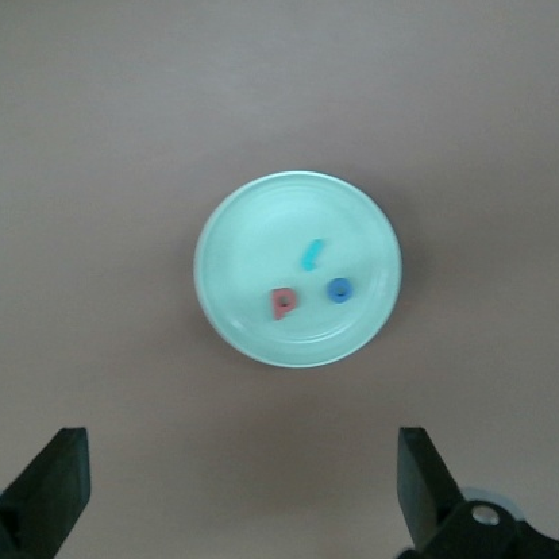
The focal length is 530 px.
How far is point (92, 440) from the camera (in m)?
0.578
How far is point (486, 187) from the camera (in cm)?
51.4
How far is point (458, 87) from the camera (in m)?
0.495
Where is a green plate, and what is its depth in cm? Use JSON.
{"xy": [296, 231], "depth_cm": 52.3}
